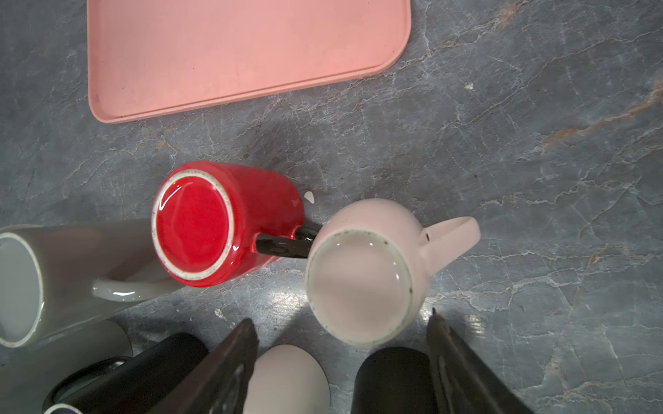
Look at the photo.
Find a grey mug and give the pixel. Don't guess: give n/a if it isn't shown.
[71, 258]

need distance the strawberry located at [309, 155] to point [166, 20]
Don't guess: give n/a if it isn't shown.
n/a

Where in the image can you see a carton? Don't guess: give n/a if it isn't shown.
n/a

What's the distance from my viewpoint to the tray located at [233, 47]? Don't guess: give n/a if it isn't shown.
roughly 247 mm

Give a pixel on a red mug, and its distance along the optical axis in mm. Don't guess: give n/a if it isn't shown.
[193, 226], 164 mm

